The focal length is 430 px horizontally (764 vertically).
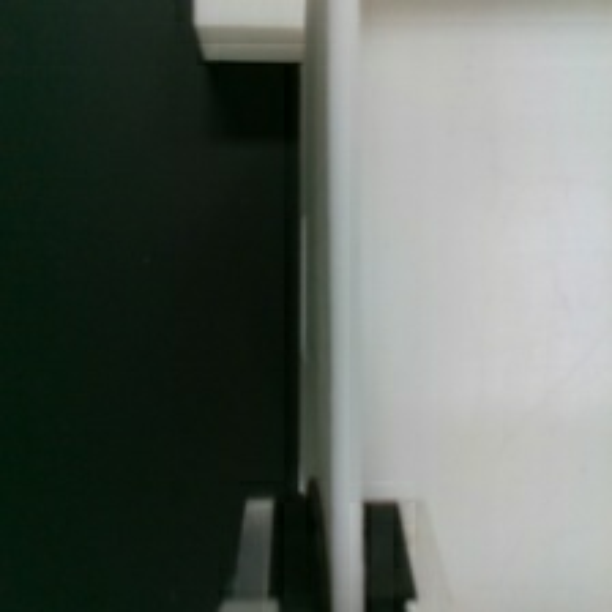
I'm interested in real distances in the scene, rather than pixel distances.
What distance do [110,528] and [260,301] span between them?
0.080 metres

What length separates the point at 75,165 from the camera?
16.7 centimetres

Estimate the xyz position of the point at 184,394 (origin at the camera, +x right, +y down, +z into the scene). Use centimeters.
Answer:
(-5.2, 2.2, 17.7)

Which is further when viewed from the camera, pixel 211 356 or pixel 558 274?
pixel 211 356

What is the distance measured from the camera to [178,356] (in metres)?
0.176

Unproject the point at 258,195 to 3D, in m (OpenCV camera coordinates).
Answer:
(-0.021, -0.024, 0.177)

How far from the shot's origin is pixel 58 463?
17.2 cm

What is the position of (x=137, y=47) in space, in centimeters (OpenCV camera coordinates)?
(-6.7, -5.5, 16.8)

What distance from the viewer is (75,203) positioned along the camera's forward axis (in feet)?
0.552

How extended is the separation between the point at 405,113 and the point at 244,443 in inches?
3.92

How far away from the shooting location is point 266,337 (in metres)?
0.180

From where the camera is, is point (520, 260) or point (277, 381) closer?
point (520, 260)

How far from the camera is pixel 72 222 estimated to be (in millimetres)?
168

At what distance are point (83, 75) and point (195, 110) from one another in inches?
1.66

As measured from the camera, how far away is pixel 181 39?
0.559 ft

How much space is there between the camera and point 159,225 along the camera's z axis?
0.173m

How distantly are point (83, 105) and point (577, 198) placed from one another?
0.177m

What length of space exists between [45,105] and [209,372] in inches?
3.33

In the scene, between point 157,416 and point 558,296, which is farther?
point 157,416

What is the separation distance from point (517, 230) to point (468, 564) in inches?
2.41

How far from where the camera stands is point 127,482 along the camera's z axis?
0.176 m
